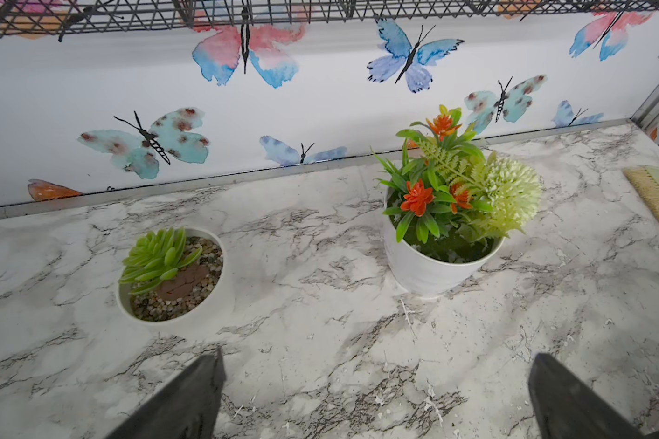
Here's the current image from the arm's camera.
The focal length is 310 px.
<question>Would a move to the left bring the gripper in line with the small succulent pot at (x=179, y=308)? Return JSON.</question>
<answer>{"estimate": true}</answer>
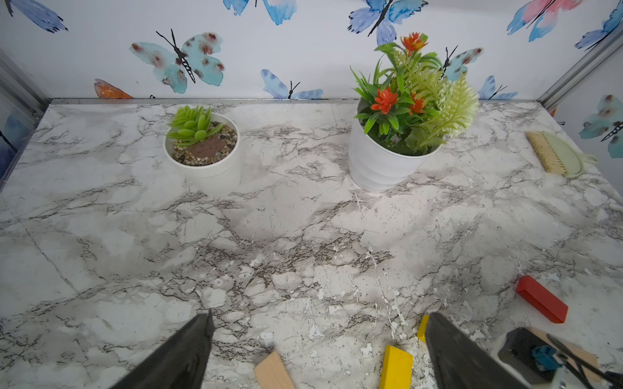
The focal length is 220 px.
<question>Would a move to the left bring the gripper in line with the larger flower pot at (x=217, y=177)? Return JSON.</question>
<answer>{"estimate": true}</answer>
